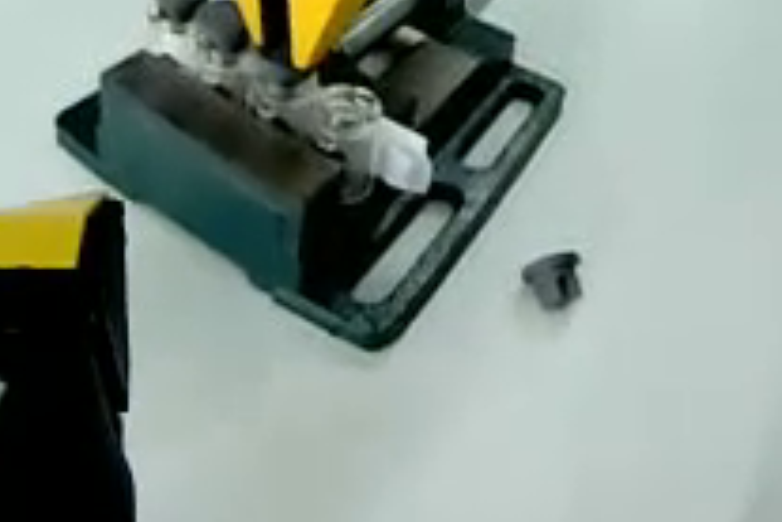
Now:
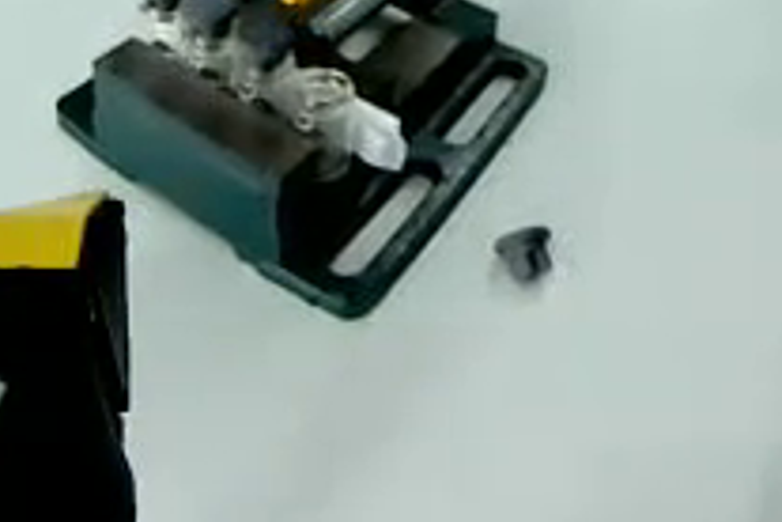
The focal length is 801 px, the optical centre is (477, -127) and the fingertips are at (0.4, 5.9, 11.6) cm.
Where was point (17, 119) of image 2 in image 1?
[14, 130]
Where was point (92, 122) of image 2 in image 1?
[95, 138]
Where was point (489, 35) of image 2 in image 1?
[506, 57]
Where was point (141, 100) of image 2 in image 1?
[150, 115]
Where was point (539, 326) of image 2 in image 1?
[562, 352]
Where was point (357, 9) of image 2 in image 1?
[374, 26]
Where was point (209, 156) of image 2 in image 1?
[224, 175]
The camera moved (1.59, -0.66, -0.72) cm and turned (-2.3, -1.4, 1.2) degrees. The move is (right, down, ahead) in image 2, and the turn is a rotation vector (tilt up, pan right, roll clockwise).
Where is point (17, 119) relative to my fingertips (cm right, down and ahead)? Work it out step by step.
Match in image 1: (14, 130)
Lens distortion: too large to triangulate
Estimated depth: about 25.0 cm
Right of the camera: about -17.0 cm
Down from the camera: about 9.1 cm
From the fingertips = (right, down, depth) - fingertips = (-17.0, 9.1, 25.0) - (0.4, 5.9, 11.6) = (-17.4, 3.2, 13.4) cm
Would the fingertips close on that exact spot? no
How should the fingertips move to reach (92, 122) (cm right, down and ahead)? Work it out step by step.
Match in image 1: (95, 138)
Lens distortion: too large to triangulate
Estimated depth: about 25.2 cm
Right of the camera: about -13.7 cm
Down from the camera: about 8.9 cm
From the fingertips = (right, down, depth) - fingertips = (-13.7, 8.9, 25.2) - (0.4, 5.9, 11.6) = (-14.1, 3.0, 13.6) cm
Would the fingertips close on that exact spot? no
